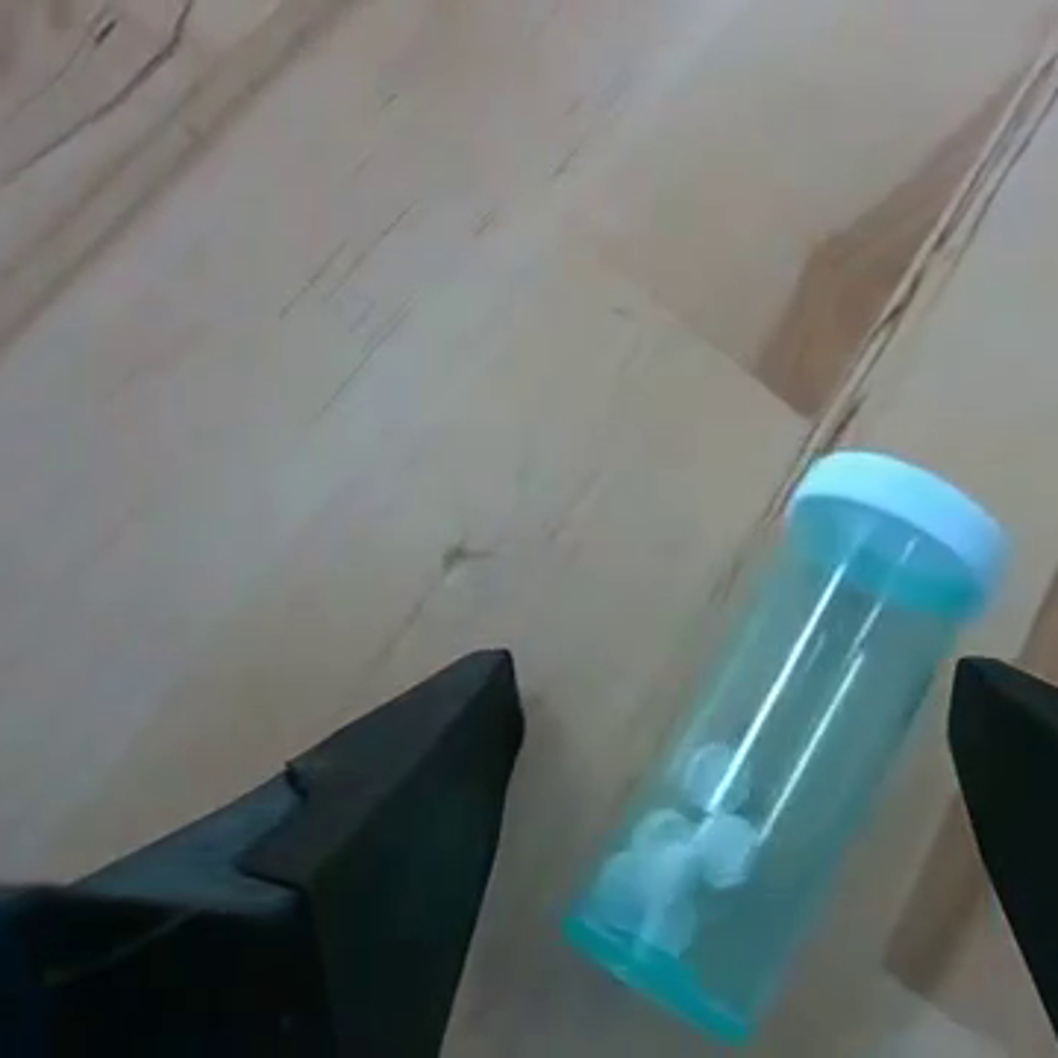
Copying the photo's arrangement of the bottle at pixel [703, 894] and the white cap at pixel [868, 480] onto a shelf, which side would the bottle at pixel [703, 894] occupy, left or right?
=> left
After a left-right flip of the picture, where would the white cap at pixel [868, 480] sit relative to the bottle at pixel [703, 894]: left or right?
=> left
